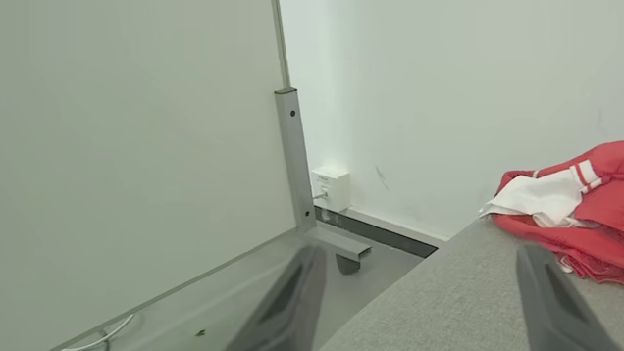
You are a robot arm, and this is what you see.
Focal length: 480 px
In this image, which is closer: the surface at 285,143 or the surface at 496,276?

The surface at 496,276.

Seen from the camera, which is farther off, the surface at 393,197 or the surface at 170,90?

The surface at 393,197 is the farther one.

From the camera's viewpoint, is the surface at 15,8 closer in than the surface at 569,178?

no

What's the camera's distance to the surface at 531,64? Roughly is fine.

The surface at 531,64 sits about 719 mm away.

